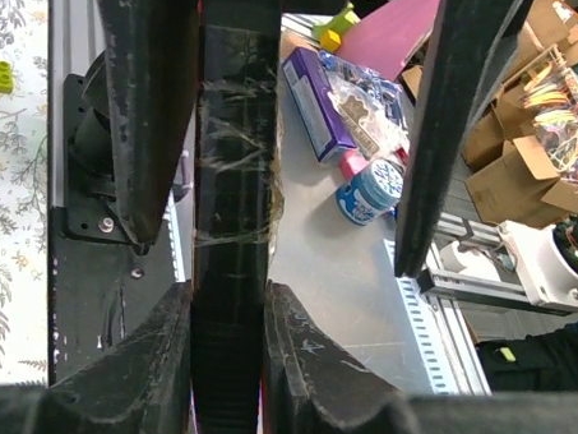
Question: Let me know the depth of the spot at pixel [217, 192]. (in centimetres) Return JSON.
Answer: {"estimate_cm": 11.3}

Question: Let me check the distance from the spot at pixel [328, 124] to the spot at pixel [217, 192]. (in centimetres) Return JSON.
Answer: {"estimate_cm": 67.9}

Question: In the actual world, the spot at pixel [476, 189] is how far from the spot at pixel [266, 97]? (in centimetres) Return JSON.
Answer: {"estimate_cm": 304.6}

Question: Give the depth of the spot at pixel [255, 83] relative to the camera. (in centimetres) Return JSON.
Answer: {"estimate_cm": 11.0}

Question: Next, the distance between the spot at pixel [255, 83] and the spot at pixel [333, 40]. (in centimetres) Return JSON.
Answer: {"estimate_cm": 92.2}

